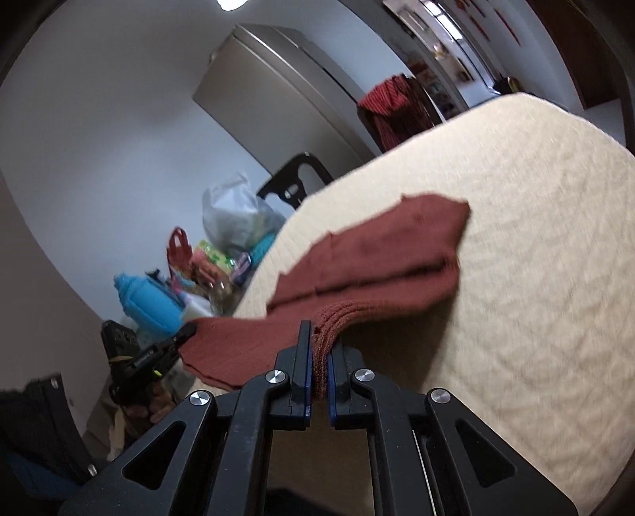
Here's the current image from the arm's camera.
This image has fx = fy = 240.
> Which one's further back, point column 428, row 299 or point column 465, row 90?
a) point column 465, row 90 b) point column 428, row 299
a
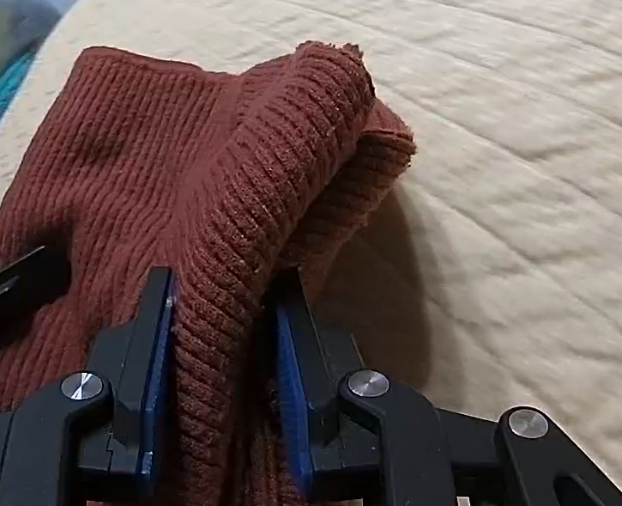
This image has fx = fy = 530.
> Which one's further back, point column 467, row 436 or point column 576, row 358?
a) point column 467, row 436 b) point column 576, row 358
b
